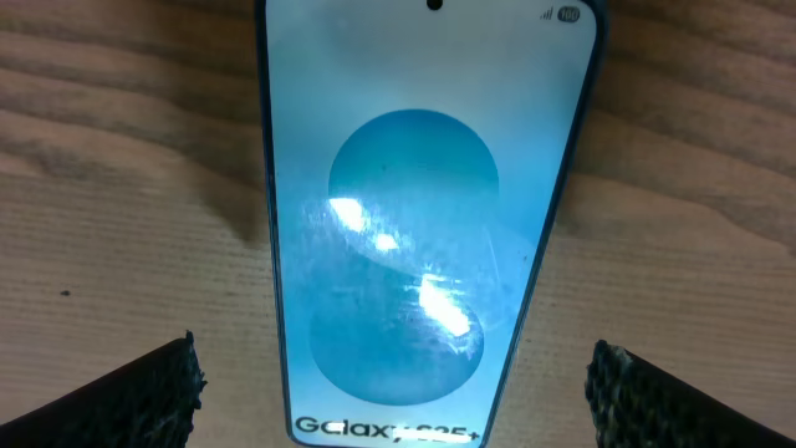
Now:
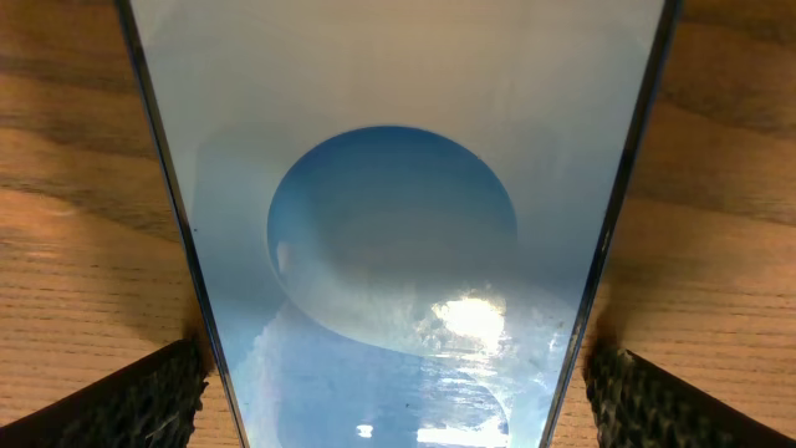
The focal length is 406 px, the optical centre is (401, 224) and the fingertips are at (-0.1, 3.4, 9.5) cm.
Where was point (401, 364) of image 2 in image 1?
[410, 284]
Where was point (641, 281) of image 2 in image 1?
[581, 235]
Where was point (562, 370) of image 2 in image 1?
[525, 294]
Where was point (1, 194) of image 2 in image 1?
[131, 143]
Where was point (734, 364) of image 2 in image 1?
[647, 303]
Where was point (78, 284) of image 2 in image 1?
[172, 216]
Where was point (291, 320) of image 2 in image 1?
[336, 247]
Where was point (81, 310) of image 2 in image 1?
[170, 237]
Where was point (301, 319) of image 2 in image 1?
[343, 246]
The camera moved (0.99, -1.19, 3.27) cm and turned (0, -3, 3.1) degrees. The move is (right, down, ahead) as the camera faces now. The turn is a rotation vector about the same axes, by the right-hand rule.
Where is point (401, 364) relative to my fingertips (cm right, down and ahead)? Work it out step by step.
In image 1: (410, 284)
Lens distortion: small
With the camera's turn undone = (410, 284) rotated by (0, 3, -3.1) degrees = (435, 283)
Disparity in y = 283 − 364 = -81 px
Pixels from centre = 283 − 224 = 59 px
Depth = (focal length × move down − pixels from centre × move ahead) / disparity = (406 × (-1.19) − 59 × 3.27) / (-81) = (-483.14 − 192.93) / (-81) = -676.07 / (-81) = 8.3 cm
Right of the camera = (x − centre x) × depth / focal length = (401 − 401) × 8.3 / 406 = 0.0 cm
Down from the camera = (y − centre y) × depth / focal length = (364 − 224) × 8.3 / 406 = 2.9 cm
From the fingertips = (right, down, depth) − fingertips = (0.0, 2.9, 8.3) − (-0.1, 3.4, 9.5) = (0.1, -0.5, -1.2) cm
If I closed now, would that point be between the fingertips? yes
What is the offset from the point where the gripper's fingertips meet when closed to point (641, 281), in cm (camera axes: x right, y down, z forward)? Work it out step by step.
In image 1: (581, 235)
Lens distortion: small
With the camera's turn undone = (581, 235) rotated by (0, 3, -3.1) degrees = (607, 225)
Disparity in y = 225 − 281 = -56 px
Pixels from centre = 225 − 224 = 1 px
Depth = (focal length × move down − pixels from centre × move ahead) / disparity = (406 × (-1.19) − 1 × 3.27) / (-56) = (-483.14 − 3.27) / (-56) = -486.41 / (-56) = 8.7 cm
Right of the camera = (x − centre x) × depth / focal length = (641 − 401) × 8.7 / 406 = 5.1 cm
Down from the camera = (y − centre y) × depth / focal length = (281 − 224) × 8.7 / 406 = 1.2 cm
From the fingertips = (right, down, depth) − fingertips = (5.1, 1.2, 8.7) − (-0.1, 3.4, 9.5) = (5.2, -2.2, -0.8) cm
If I closed now, would that point be between the fingertips? no
